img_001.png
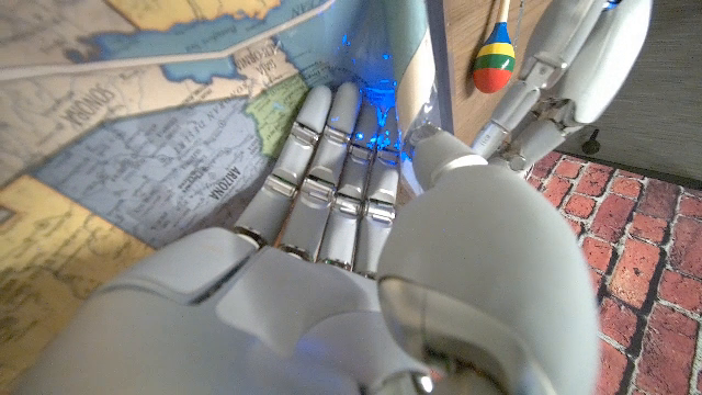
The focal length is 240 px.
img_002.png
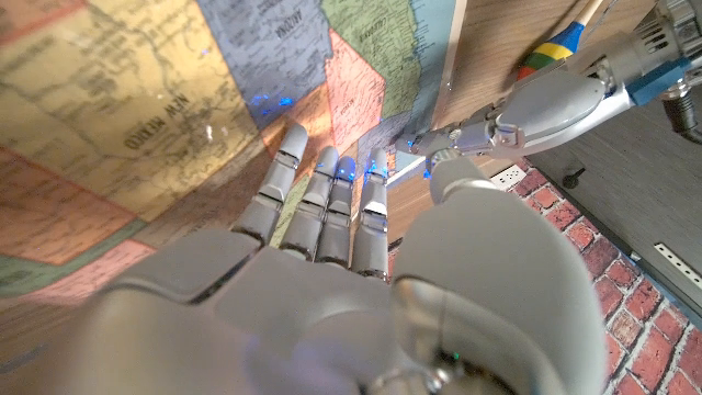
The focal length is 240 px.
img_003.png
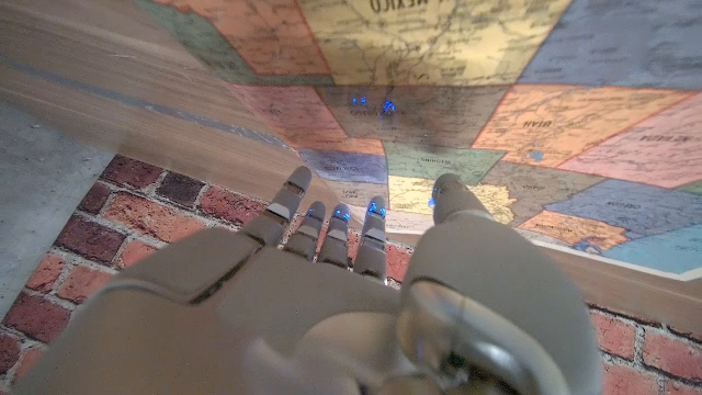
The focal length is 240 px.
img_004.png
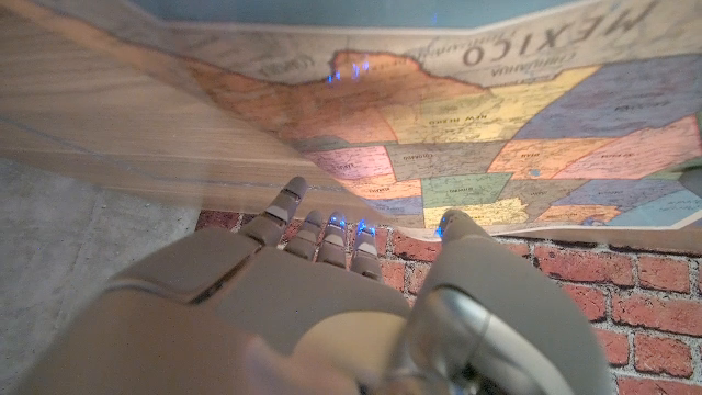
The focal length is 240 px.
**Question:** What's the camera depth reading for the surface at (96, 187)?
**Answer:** Approx. 47 centimetres.

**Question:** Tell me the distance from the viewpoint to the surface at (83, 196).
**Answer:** Approx. 46 centimetres.

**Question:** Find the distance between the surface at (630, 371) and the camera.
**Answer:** Approx. 44 centimetres.

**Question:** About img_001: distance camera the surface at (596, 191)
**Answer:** Approx. 73 centimetres.

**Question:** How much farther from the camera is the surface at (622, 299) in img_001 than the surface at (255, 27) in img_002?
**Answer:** 37 centimetres.

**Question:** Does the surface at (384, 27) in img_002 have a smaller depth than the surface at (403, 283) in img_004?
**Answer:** Yes.

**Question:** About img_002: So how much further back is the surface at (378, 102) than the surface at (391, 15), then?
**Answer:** Approx. 6 centimetres.

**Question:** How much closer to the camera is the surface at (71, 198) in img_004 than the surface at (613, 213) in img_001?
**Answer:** 22 centimetres.

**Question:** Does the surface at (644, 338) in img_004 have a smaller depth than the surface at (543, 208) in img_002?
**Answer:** Yes.

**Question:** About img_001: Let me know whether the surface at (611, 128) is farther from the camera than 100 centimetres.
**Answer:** Yes.

